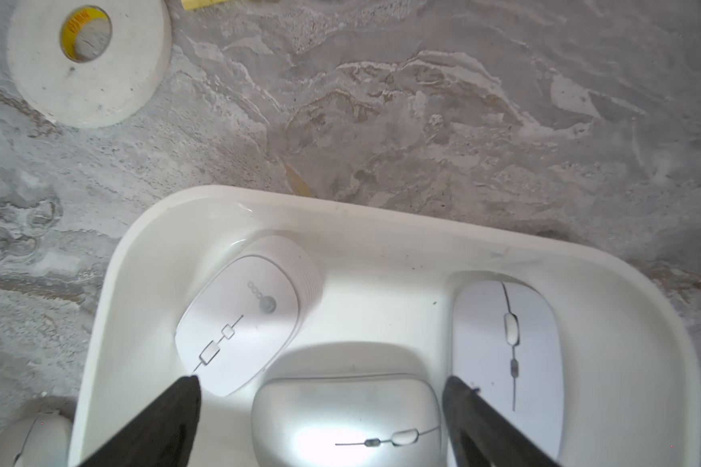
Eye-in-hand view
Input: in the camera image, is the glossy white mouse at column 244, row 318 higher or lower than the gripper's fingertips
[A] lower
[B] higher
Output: [B] higher
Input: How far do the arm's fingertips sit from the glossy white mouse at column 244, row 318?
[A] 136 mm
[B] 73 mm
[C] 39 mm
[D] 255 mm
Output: [B] 73 mm
